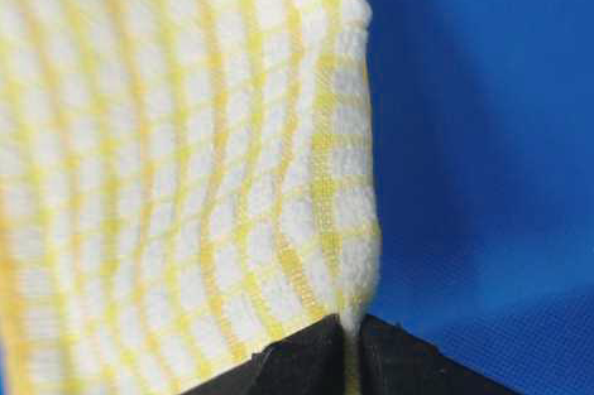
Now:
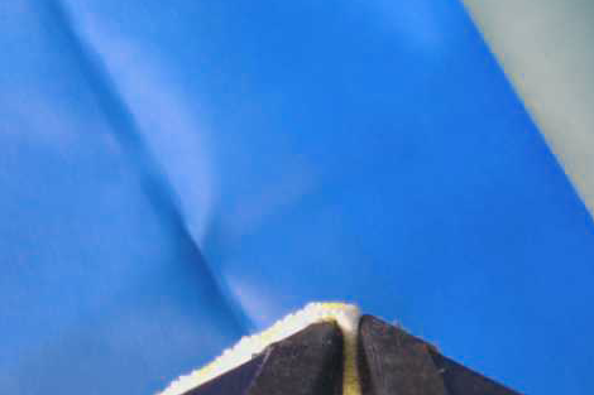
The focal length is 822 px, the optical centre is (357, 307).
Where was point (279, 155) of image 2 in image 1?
out of view
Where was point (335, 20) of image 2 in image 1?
out of view
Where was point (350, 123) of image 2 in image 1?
out of view
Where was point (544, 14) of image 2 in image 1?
out of view
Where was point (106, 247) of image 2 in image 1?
out of view
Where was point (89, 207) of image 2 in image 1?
out of view
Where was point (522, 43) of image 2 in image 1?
out of view
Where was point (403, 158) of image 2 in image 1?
out of view
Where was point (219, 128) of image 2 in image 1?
out of view
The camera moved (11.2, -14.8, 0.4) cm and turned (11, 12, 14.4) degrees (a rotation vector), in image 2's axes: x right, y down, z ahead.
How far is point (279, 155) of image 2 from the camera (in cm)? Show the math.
In image 1: out of view, so can't triangulate
Depth by eye ~ 28.9 cm
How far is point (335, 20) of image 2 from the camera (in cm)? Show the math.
In image 1: out of view, so can't triangulate
Depth by eye ~ 30.1 cm
